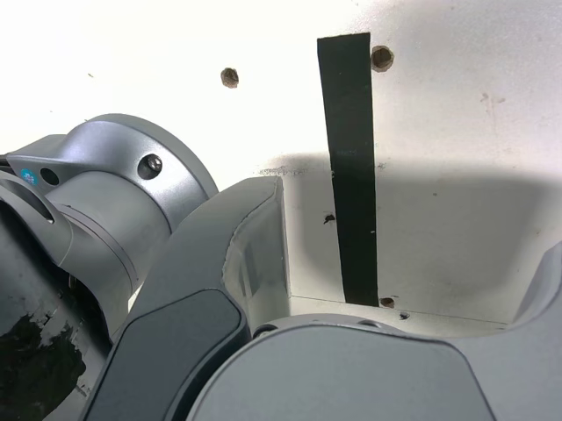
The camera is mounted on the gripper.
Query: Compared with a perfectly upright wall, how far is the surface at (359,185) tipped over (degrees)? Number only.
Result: 89
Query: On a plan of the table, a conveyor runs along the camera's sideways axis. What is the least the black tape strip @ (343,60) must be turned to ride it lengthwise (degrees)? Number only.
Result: 79
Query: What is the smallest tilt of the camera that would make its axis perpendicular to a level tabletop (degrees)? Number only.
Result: 40
